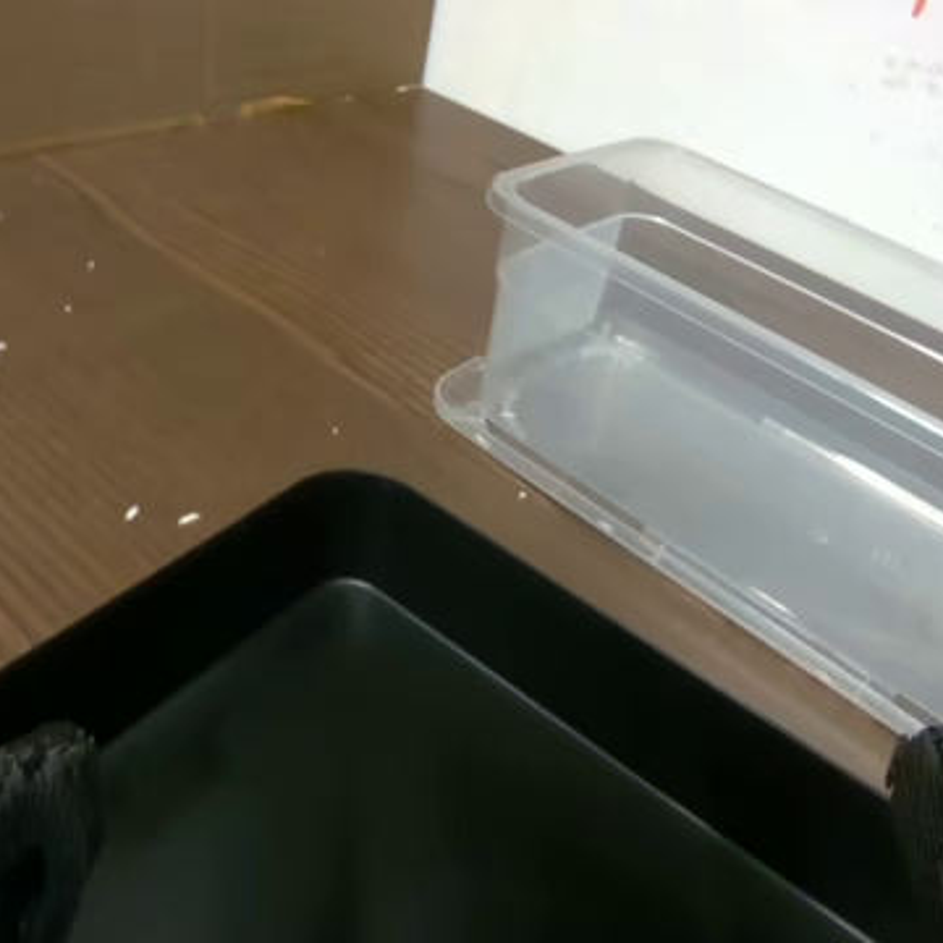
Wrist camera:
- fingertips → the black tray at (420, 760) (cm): 15
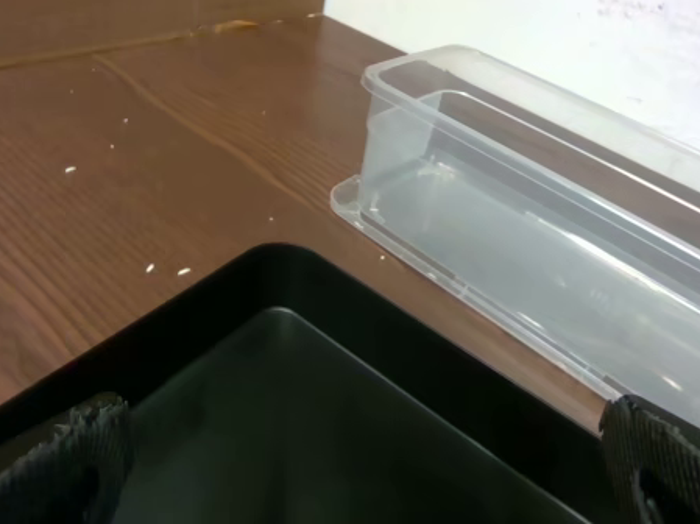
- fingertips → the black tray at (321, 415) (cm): 15
